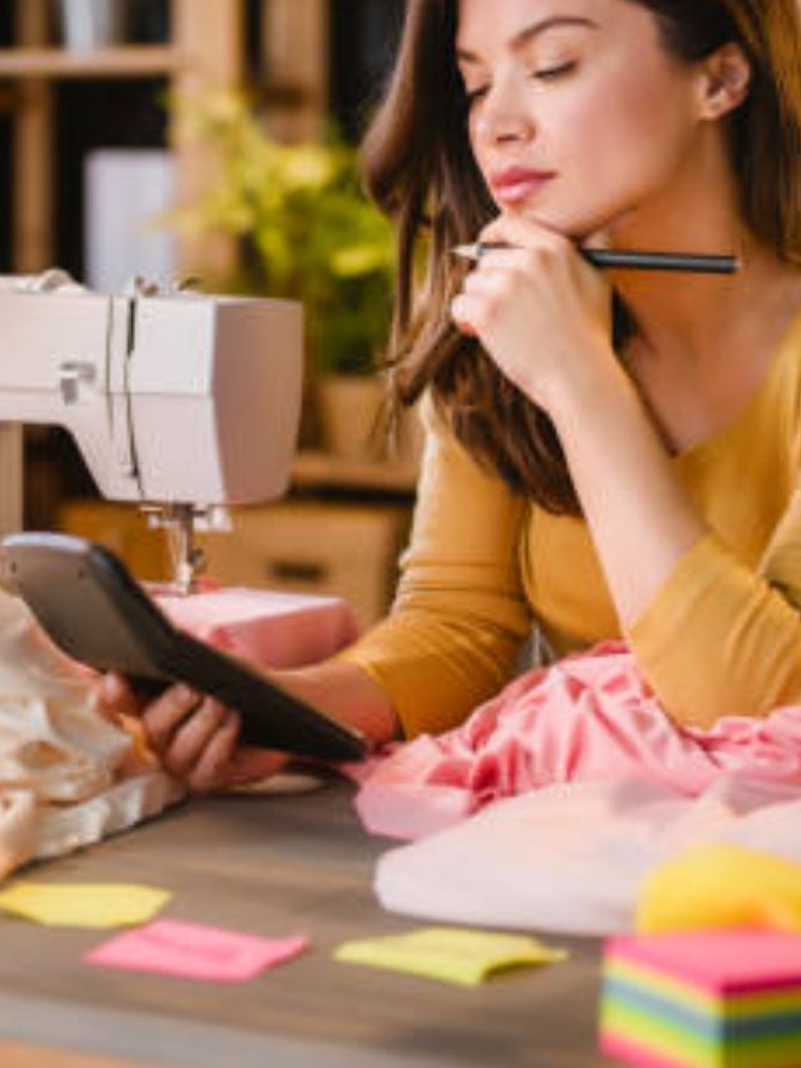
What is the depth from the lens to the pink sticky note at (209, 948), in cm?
119.1
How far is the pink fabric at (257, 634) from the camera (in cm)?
180.4
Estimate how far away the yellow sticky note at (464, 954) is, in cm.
118.8
